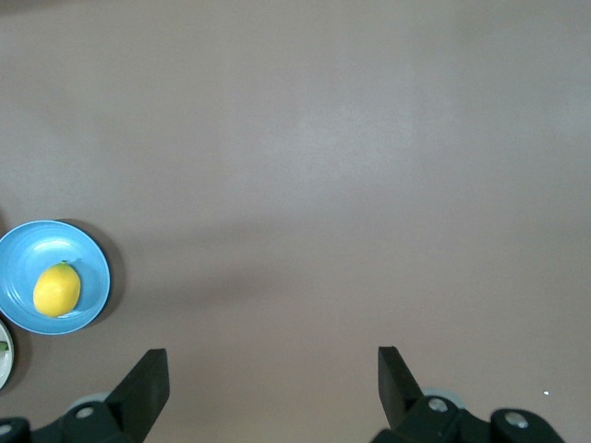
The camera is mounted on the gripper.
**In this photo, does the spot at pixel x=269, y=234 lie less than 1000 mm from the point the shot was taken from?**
Yes.

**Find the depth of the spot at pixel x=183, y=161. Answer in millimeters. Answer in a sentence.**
In this image, the depth of the spot at pixel x=183, y=161 is roughly 608 mm.

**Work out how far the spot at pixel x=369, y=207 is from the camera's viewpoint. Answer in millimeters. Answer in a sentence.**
Along the camera's viewing axis, the spot at pixel x=369, y=207 is 628 mm out.

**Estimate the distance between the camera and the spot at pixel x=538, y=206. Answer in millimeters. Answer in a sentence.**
Measured from the camera, the spot at pixel x=538, y=206 is 638 mm away.

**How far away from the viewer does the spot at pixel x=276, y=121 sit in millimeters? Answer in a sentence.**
Looking through the camera, the spot at pixel x=276, y=121 is about 606 mm away.

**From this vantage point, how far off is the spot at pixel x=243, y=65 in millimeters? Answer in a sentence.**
From where the picture was taken, the spot at pixel x=243, y=65 is about 595 mm away.

